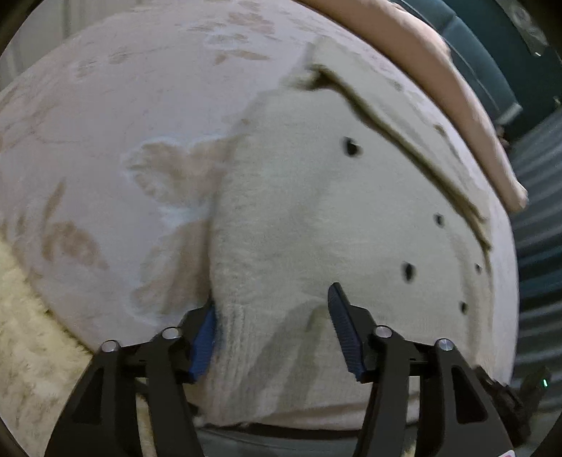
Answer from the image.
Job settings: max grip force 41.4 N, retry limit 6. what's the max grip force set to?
41.4 N
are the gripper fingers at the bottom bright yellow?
No, they're black
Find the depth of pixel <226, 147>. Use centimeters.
It's about 15.1 cm away.
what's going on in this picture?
Black gripper fingers reach over a soft grey-green item with dark round spots, which lies on a pale patterned surface.
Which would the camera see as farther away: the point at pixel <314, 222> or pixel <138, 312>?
The point at pixel <314, 222>, it's more distant.
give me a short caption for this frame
Black gripper over a soft grey-green item
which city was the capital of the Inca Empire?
Cusco was the capital of the Inca Empire.
